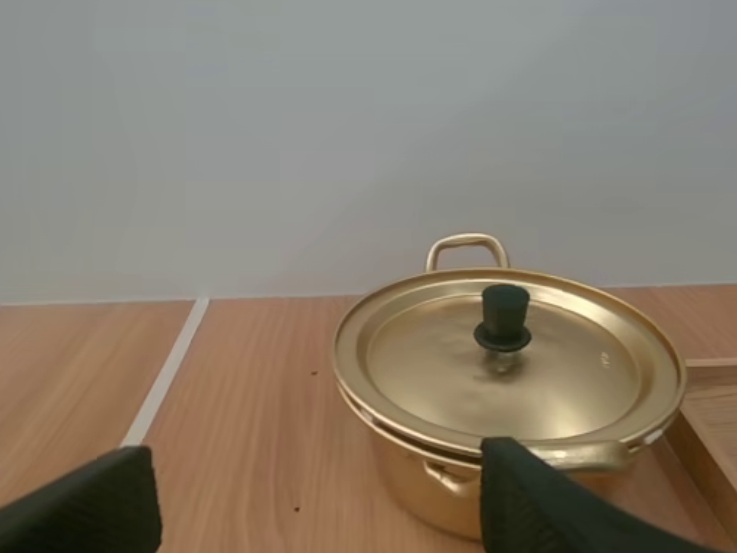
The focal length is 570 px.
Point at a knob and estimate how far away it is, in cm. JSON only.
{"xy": [499, 333], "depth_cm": 27.6}
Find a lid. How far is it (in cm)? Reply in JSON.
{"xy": [457, 358], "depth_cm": 27.6}
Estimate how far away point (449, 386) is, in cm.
26.1
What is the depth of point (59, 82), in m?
0.405
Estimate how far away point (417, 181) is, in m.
0.449
